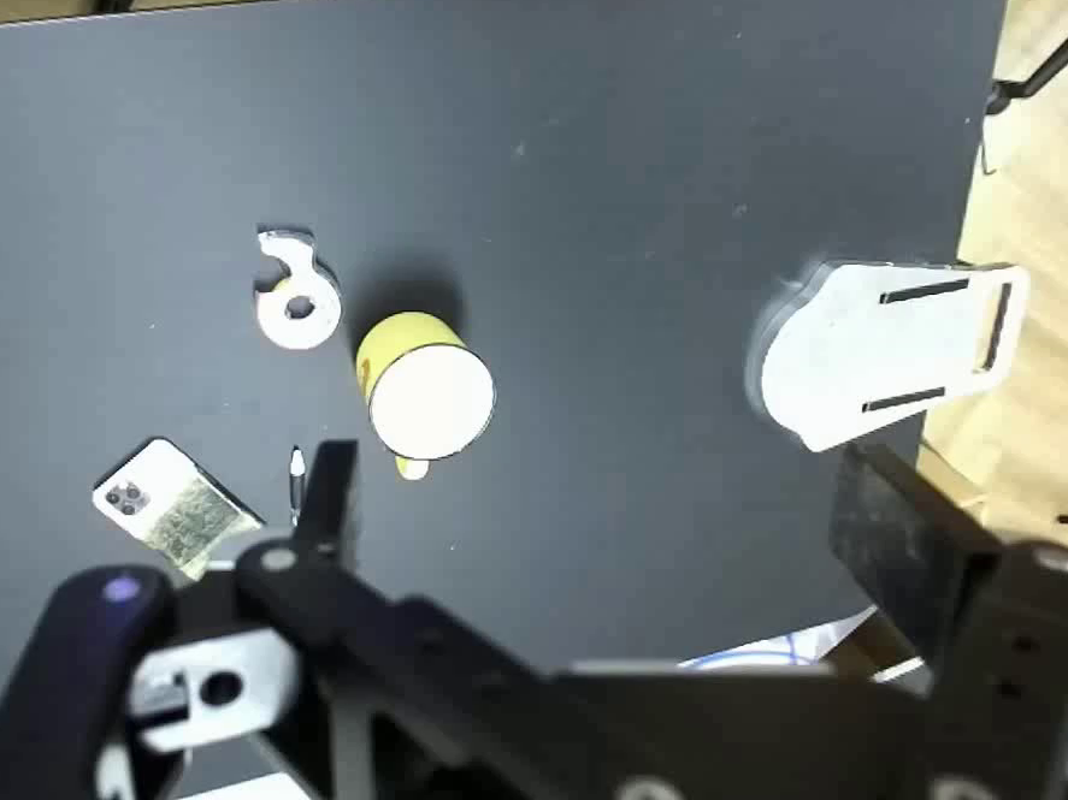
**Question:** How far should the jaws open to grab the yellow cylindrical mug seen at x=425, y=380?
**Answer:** 3.4 inches

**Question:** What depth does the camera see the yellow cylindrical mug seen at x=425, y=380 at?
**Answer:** 24.9 inches

